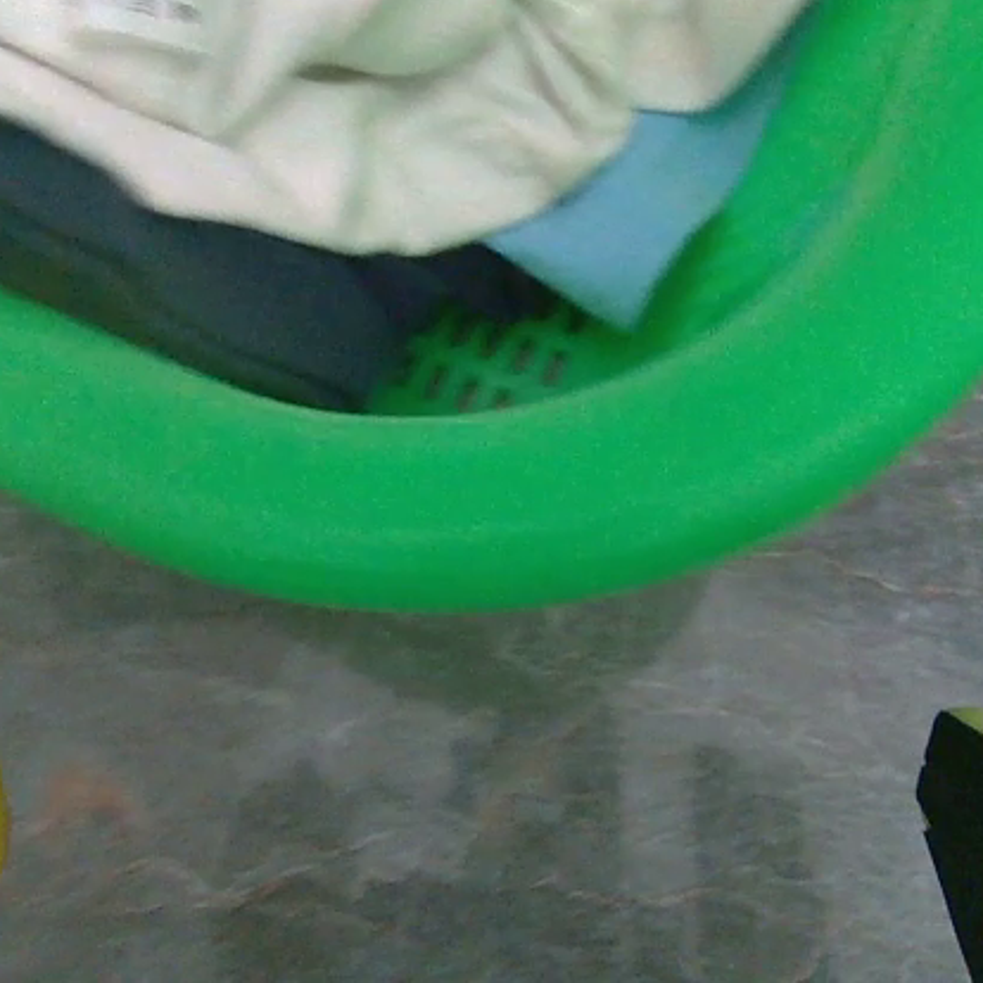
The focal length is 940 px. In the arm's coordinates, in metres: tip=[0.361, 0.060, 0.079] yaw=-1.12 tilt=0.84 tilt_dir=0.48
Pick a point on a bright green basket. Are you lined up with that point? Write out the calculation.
Bright green basket: at (483, 523)
Where the gripper would land if lowered straight down: (477, 774)
Offset right in the picture ≈ 0.003 m
Offset up in the picture ≈ 0.017 m
Picture right, in the arm's axes = (cos(yaw), sin(yaw)) = (cos(-1.12), sin(-1.12)) = (0.436, -0.900)
Picture up, in the arm's axes = (-sin(yaw), cos(yaw)) = (0.900, 0.436)
Move = offset right × picture right + offset up × picture up = 0.003 × (0.436, -0.900) + 0.017 × (0.900, 0.436) = (0.017, 0.005) m
Target = tip + move = (0.361, 0.060) + (0.017, 0.005) = (0.378, 0.065) m
Length of the move = √(0.017² + 0.005²) = 0.018 m
Lined up (within 0.02 m)? 0.018 < 0.02, so yes
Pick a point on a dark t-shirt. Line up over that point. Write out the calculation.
Dark t-shirt: at (124, 267)
Where the gripper would land if lowered straight down: (477, 774)
Offset right in the picture ≈ -0.035 m
Offset up in the picture ≈ 0.049 m
Picture right, in the arm's axes = (cos(yaw), sin(yaw)) = (cos(-1.12), sin(-1.12)) = (0.436, -0.900)
Picture up, in the arm's axes = (-sin(yaw), cos(yaw)) = (0.900, 0.436)
Move = offset right × picture right + offset up × picture up = -0.035 × (0.436, -0.900) + 0.049 × (0.900, 0.436) = (0.029, 0.053) m
Target = tip + move = (0.361, 0.060) + (0.029, 0.053) = (0.390, 0.113) m
Length of the move = √(0.029² + 0.053²) = 0.060 m
Already lined up (within 0.02 m)? 0.060 ≥ 0.02, so no
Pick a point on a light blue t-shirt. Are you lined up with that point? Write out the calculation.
Light blue t-shirt: at (647, 198)
Where the gripper would land if lowered straight down: (477, 774)
Offset right in the picture ≈ 0.033 m
Offset up in the picture ≈ 0.096 m
Picture right, in the arm's axes = (cos(yaw), sin(yaw)) = (cos(-1.12), sin(-1.12)) = (0.436, -0.900)
Picture up, in the arm's axes = (-sin(yaw), cos(yaw)) = (0.900, 0.436)
Move = offset right × picture right + offset up × picture up = 0.033 × (0.436, -0.900) + 0.096 × (0.900, 0.436) = (0.101, 0.012) m
Target = tip + move = (0.361, 0.060) + (0.101, 0.012) = (0.462, 0.072) m
Length of the move = √(0.101² + 0.012²) = 0.102 m
Lined up (within 0.02 m)? 0.102 ≥ 0.02, so no
